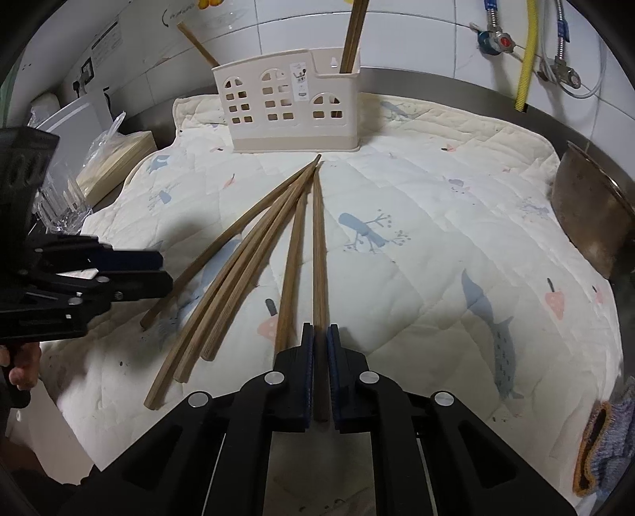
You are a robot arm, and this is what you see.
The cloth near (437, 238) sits 0.175 m from the camera.
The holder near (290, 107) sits 0.254 m from the camera.
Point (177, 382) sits 0.116 m from the camera.
